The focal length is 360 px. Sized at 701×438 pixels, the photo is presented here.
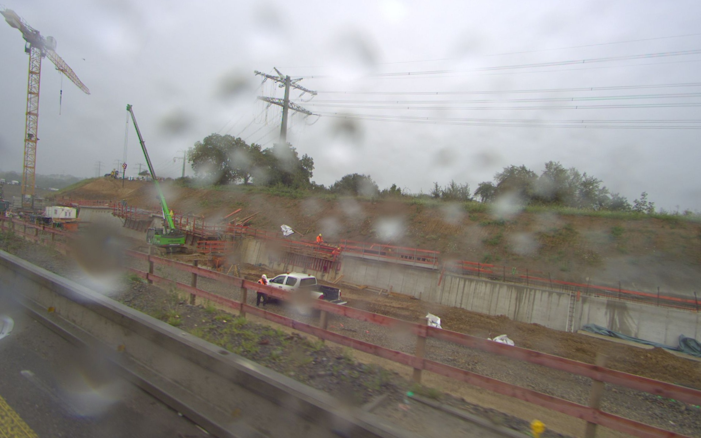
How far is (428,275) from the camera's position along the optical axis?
30176 mm

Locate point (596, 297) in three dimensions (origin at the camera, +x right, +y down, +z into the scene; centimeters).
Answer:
(1604, 433, 2367)

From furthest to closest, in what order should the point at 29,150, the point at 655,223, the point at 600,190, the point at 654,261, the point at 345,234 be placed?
the point at 29,150 → the point at 600,190 → the point at 345,234 → the point at 655,223 → the point at 654,261

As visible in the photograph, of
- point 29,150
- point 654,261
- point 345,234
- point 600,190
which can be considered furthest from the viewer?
point 29,150

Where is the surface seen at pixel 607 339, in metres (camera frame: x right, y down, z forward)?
(15.39, 6.43, 21.69)

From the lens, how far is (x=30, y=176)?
70568mm

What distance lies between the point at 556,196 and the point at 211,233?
42.8 meters

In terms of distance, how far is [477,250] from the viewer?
3196cm

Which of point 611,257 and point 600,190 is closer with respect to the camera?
point 611,257

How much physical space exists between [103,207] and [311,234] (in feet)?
185

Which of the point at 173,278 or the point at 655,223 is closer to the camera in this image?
the point at 173,278

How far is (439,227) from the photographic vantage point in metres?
36.5

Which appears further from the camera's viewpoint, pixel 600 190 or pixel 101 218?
pixel 101 218

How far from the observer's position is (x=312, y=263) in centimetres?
3734

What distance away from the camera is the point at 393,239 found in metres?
36.5

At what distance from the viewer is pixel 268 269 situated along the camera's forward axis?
35.2 m

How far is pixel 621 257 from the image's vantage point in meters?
27.0

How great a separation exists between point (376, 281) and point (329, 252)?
558cm

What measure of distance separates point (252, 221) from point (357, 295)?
2776 cm

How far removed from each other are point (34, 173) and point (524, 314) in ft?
290

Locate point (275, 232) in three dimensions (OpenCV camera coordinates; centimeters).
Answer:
(-953, 44, 4458)

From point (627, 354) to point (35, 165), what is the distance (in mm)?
93959

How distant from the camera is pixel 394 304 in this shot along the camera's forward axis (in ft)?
78.4
